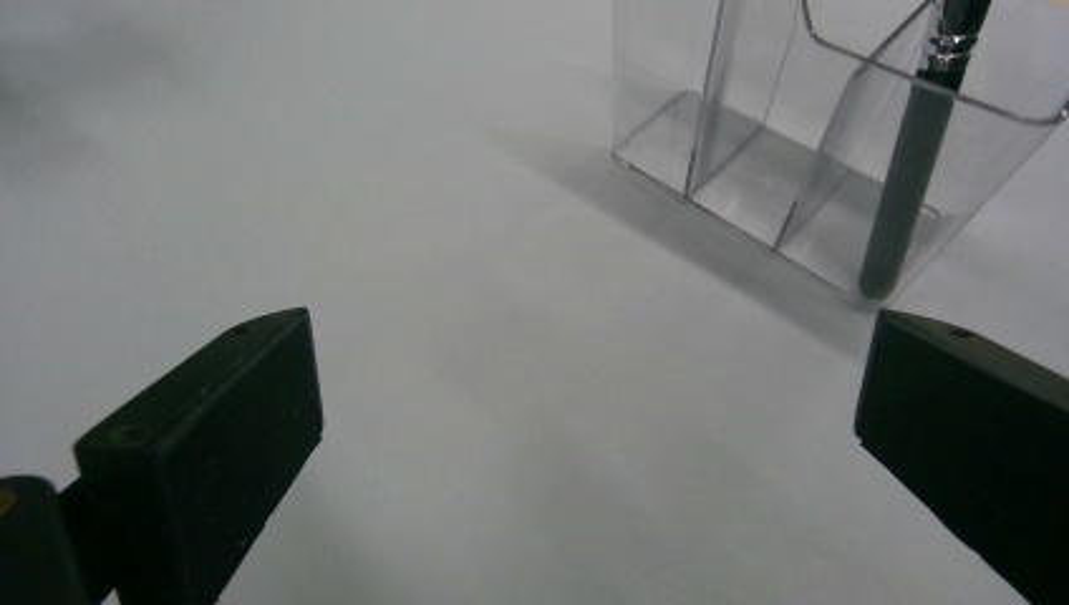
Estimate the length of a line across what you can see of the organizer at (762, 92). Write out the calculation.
Real span ≈ 14.3 cm
Edges: (613, 153), (1029, 153)
Span in pixels = 1029 - 613 = 416 px
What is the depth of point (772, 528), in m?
0.16
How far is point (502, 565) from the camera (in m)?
0.17
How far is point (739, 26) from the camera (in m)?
0.15
